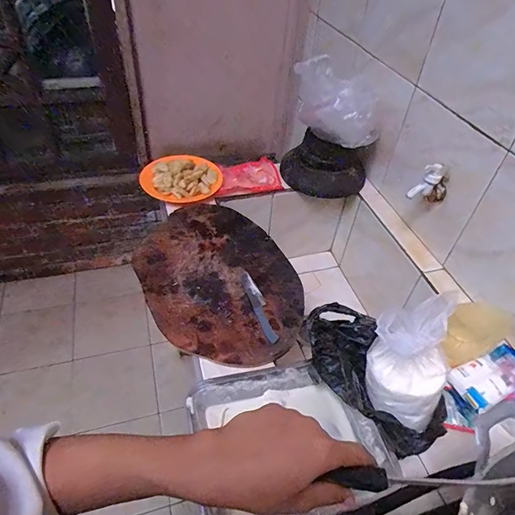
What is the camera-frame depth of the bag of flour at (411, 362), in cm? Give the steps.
Edge pixels: (439, 294), (419, 432)
True span across the view ~ 19.6 cm
Apparent span = sqrt((439 - 419)**2 + (432 - 294)**2) = 139 px
Focal length ~ 390 px
Distance from the camera = focal length * true span / apparent span = 390 * 19.6 / 139 = 55.0 cm
